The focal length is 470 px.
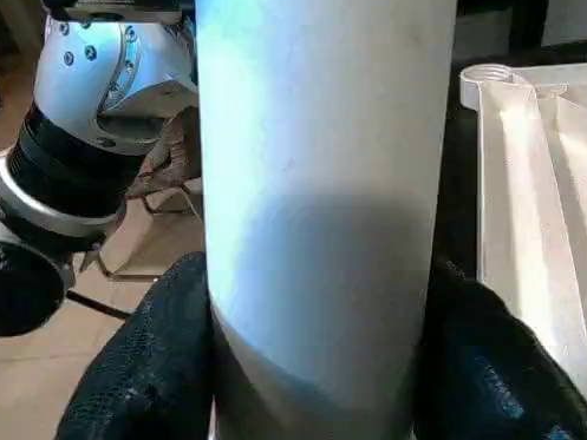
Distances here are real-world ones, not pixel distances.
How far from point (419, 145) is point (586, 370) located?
0.719 ft

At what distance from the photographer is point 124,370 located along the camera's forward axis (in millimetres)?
65

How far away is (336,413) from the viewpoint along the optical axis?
77mm

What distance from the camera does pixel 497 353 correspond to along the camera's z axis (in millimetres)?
71

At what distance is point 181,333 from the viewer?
74 millimetres

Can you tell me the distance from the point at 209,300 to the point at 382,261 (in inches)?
1.28

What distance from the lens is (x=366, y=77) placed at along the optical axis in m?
0.07

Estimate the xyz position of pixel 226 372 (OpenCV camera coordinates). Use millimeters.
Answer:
(-12, 27, 82)

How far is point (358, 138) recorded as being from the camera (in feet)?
0.22

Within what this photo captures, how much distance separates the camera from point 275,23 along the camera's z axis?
0.212 feet

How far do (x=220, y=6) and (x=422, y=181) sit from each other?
0.133ft

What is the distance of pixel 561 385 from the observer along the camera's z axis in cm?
6.6

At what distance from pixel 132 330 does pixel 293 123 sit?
4.1 centimetres

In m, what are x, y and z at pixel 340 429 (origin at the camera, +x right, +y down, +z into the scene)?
(0.008, 0.036, 0.078)
